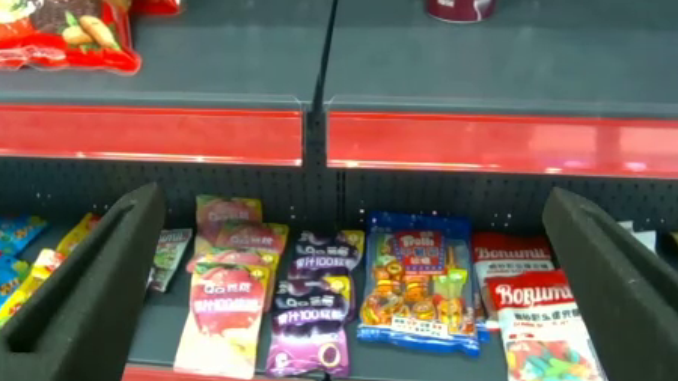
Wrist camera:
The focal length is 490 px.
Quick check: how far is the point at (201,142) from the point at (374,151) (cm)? ~12.9 cm
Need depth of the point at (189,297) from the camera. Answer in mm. ~722 mm
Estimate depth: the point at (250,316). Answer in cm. ~65.7 cm
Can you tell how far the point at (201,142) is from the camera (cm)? ~36.6 cm
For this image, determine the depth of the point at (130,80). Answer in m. ~0.390 m
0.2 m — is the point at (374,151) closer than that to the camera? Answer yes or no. no
